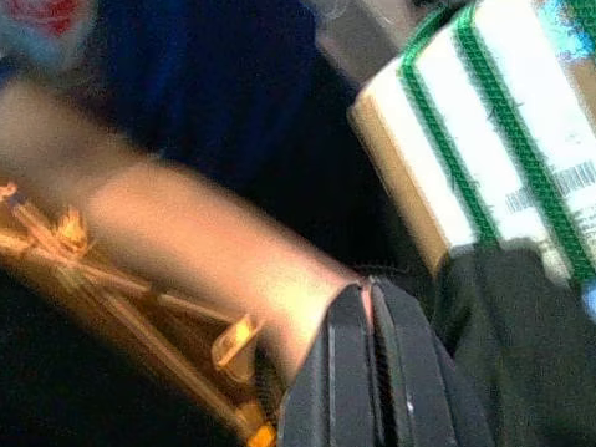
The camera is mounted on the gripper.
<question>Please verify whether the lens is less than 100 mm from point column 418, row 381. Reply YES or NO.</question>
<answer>YES</answer>
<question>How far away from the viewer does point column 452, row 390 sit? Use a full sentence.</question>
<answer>The z-distance from the camera to point column 452, row 390 is 75 mm.</answer>
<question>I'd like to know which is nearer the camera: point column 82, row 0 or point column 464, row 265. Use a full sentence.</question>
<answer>Between point column 82, row 0 and point column 464, row 265, the one that comes first in depth is point column 464, row 265.</answer>
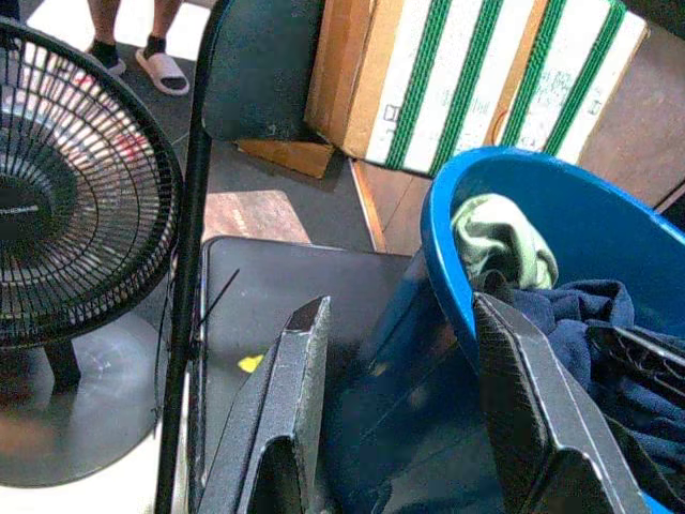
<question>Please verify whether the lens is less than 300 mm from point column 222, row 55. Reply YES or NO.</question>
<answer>NO</answer>
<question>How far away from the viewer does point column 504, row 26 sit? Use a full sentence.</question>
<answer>The z-distance from the camera to point column 504, row 26 is 323 mm.</answer>
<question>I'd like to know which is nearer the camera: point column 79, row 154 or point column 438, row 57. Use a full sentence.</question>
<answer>Between point column 79, row 154 and point column 438, row 57, the one that comes first in depth is point column 438, row 57.</answer>
